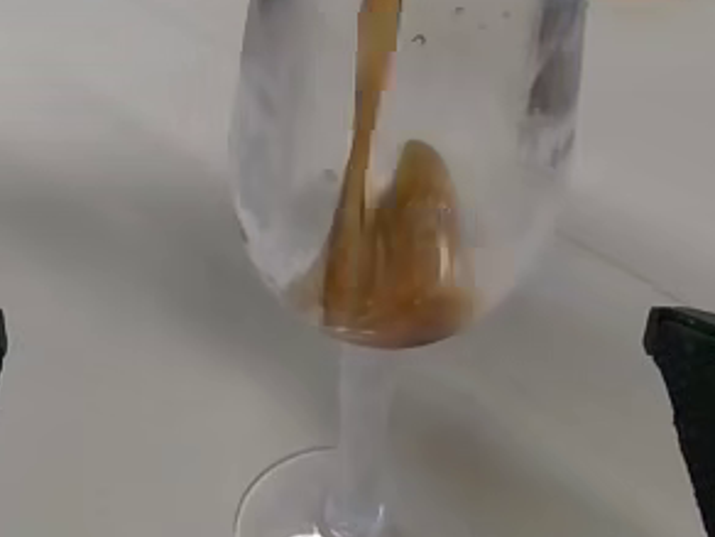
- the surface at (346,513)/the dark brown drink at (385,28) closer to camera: dark brown drink at (385,28)
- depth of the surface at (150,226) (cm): 40.8
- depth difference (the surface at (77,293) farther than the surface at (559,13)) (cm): 18.2
